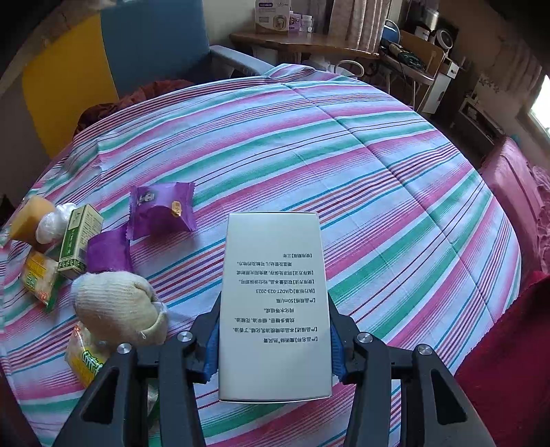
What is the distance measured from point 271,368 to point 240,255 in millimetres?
55

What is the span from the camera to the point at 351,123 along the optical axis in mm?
265

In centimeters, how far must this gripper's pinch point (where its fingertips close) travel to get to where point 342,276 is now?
6.2

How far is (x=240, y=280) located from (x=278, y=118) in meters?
0.248

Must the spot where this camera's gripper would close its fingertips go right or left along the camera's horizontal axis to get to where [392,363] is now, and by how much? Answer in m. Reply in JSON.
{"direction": "right", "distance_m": 0.045}

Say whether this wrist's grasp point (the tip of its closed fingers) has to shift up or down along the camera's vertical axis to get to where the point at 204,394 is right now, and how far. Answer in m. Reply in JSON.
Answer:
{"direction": "down", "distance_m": 0.072}

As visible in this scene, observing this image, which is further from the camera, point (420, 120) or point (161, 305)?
point (420, 120)

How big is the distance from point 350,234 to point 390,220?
0.168 feet

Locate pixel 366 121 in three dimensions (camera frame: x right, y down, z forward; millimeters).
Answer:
(146, -188, 273)

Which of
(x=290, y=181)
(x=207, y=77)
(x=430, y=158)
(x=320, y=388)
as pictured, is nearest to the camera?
(x=320, y=388)

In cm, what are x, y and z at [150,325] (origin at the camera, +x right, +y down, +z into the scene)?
(-7.8, 5.4, 10.9)

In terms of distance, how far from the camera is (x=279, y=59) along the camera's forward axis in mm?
539

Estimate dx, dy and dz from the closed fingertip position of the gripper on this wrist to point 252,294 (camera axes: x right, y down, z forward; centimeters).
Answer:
(-1.1, -1.2, -3.7)

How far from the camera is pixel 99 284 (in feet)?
0.328

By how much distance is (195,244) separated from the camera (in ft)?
0.554

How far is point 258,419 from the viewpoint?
107 millimetres

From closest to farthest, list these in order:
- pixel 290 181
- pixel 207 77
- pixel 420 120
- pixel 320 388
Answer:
pixel 320 388 < pixel 290 181 < pixel 420 120 < pixel 207 77

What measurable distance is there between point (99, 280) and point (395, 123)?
0.439 meters

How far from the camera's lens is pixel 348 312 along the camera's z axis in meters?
0.145

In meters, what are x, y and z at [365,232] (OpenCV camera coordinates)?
(0.083, -0.007, 0.179)

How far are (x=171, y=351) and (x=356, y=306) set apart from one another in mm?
132

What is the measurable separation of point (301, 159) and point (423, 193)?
15.8 centimetres

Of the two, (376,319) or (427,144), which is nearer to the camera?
(376,319)

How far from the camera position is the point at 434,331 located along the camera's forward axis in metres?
0.133

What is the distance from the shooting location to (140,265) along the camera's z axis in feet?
0.516

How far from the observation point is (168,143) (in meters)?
0.229

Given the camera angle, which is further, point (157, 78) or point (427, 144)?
point (157, 78)
